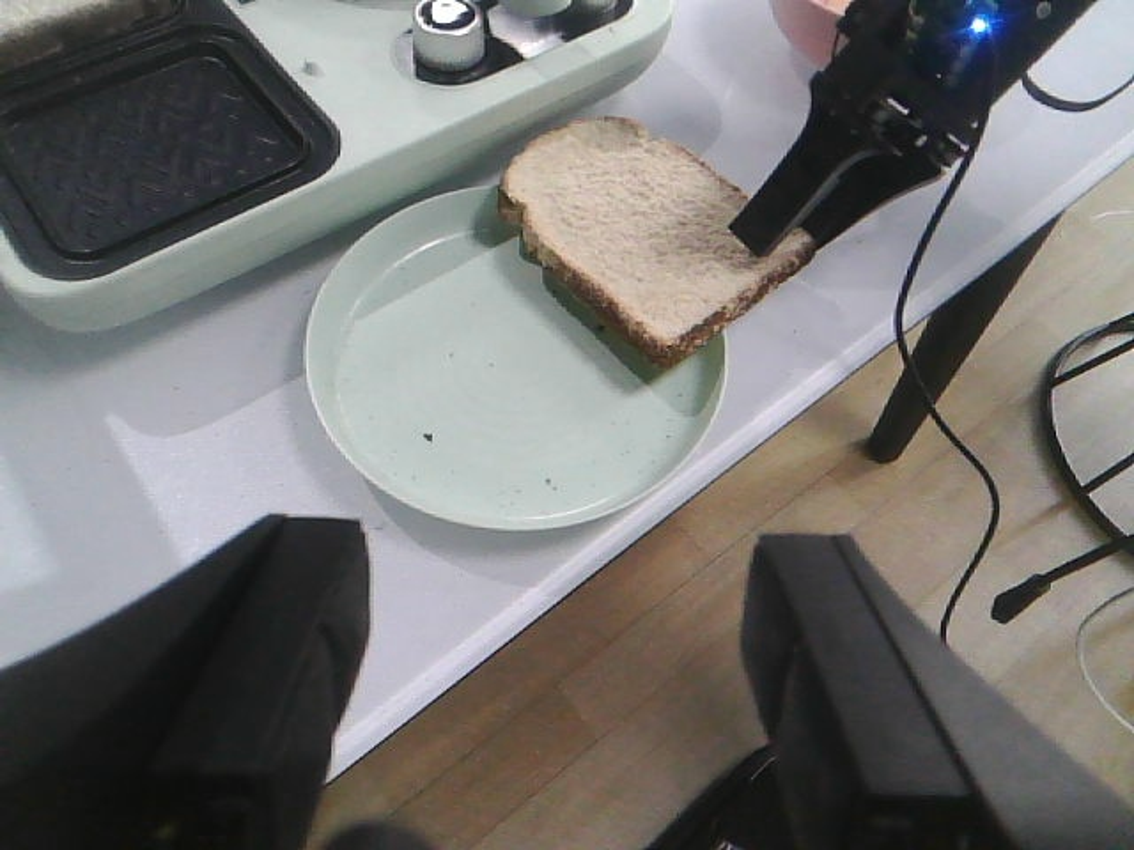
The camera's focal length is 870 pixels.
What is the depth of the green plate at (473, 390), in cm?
39.5
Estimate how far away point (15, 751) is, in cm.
6.5
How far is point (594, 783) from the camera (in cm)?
104.5
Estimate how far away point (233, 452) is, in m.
0.37
